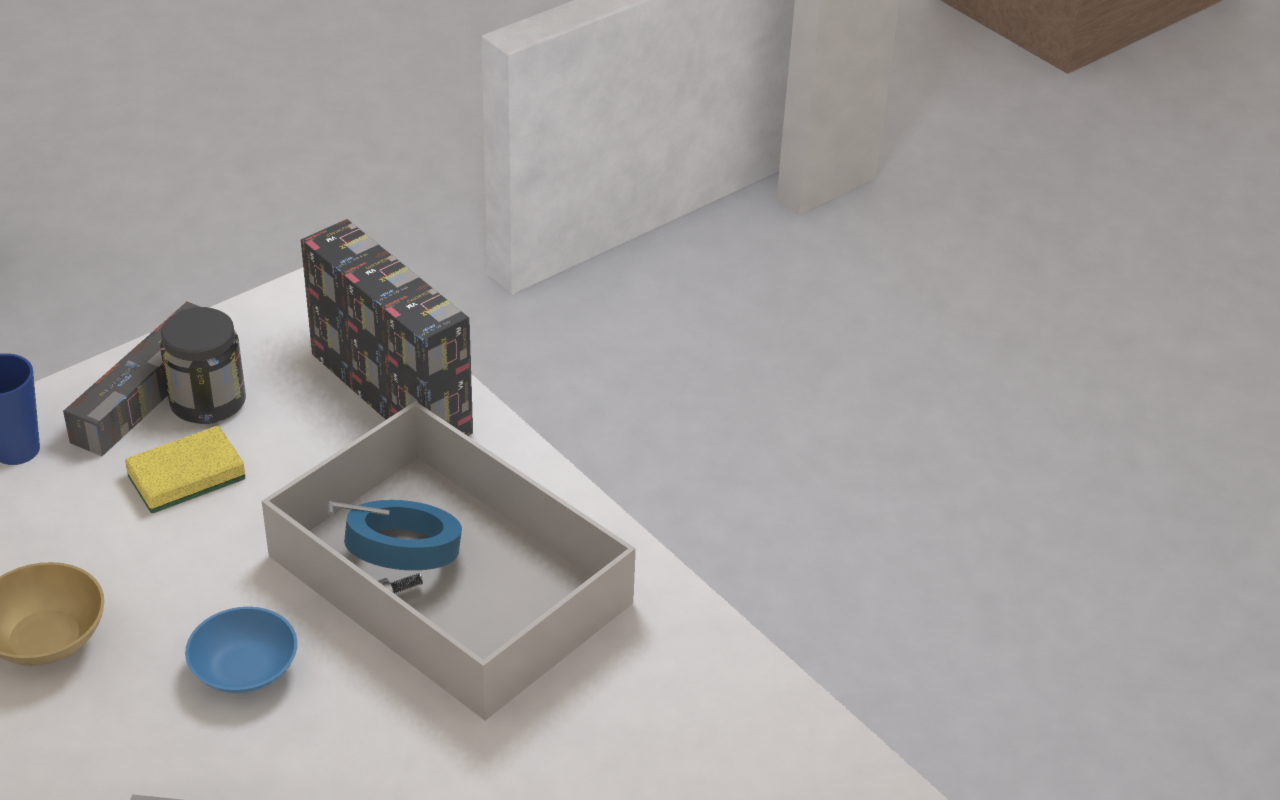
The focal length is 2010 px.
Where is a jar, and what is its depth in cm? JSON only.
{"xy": [202, 365], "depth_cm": 204.8}
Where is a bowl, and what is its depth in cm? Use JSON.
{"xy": [241, 649], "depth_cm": 186.9}
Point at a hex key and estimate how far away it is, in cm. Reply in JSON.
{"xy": [354, 507], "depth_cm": 194.7}
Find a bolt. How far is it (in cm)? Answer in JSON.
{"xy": [402, 583], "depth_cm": 191.7}
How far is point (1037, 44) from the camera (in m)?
3.830
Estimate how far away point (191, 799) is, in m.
1.744
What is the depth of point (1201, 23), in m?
3.960
